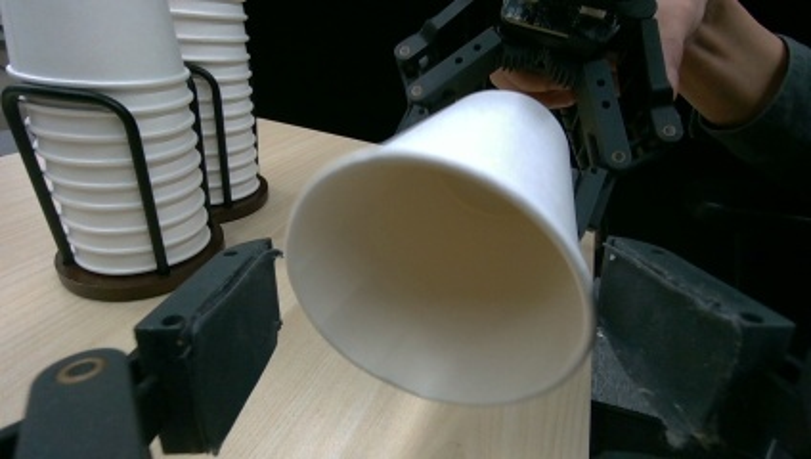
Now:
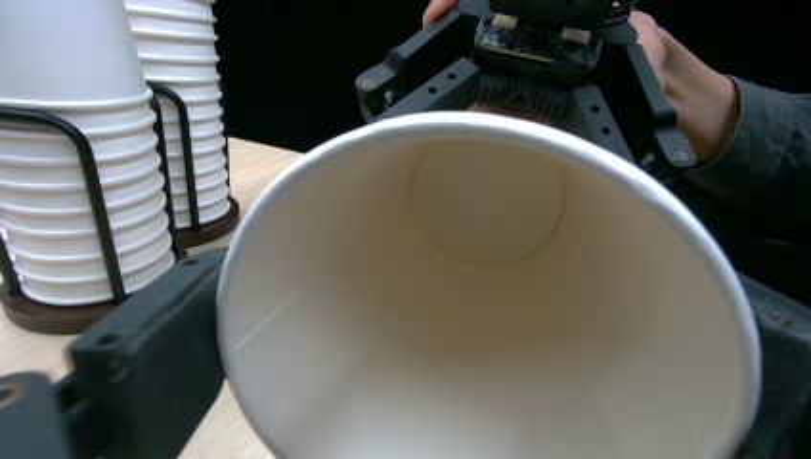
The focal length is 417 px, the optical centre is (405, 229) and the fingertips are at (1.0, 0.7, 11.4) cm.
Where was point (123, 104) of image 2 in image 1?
[163, 83]
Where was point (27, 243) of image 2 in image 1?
[79, 216]
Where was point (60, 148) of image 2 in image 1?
[109, 125]
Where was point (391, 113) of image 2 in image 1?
[422, 82]
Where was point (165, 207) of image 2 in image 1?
[201, 184]
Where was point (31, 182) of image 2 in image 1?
[83, 158]
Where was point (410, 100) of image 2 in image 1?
[439, 69]
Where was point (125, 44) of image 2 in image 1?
[164, 25]
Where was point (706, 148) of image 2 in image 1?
[743, 108]
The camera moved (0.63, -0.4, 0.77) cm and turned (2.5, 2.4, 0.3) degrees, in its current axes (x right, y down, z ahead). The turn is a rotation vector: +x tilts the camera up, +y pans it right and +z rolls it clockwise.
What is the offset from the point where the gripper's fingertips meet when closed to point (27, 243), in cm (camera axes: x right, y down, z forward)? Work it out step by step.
In image 1: (79, 216)
Lens distortion: small
Without the rotation = (79, 216) rotated by (-2.5, -2.4, -0.3) degrees = (50, 236)
Parallax in x = 50 - 27 = 23 px
Pixels from centre = 50 - 405 = -355 px
Depth = (focal length · move right - pixels from centre · move ahead) / parallax = (417 · 0.63 - (-355) · 0.77) / 23 = (262.71 - (-273.35)) / 23 = 536.06 / 23 = 23.3 cm
Right of the camera ≈ -21.4 cm
Down from the camera ≈ 0.8 cm
From the fingertips = (right, down, depth) - fingertips = (-21.4, 0.8, 23.3) - (1.0, 0.7, 11.4) = (-22.4, 0.1, 11.9) cm
If I closed now, would that point be between the fingertips? no
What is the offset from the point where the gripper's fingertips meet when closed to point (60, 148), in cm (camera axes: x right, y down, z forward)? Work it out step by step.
In image 1: (109, 125)
Lens distortion: small
Without the rotation = (109, 125) rotated by (-2.5, -2.4, -0.3) degrees = (85, 143)
Parallax in x = 85 - 60 = 25 px
Pixels from centre = 85 - 405 = -320 px
Depth = (focal length · move right - pixels from centre · move ahead) / parallax = (417 · 0.63 - (-320) · 0.77) / 25 = (262.71 - (-246.4)) / 25 = 509.11 / 25 = 20.4 cm
Right of the camera ≈ -17.1 cm
Down from the camera ≈ -4.1 cm
From the fingertips = (right, down, depth) - fingertips = (-17.1, -4.1, 20.4) - (1.0, 0.7, 11.4) = (-18.1, -4.8, 9.0) cm
If I closed now, would that point be between the fingertips? no
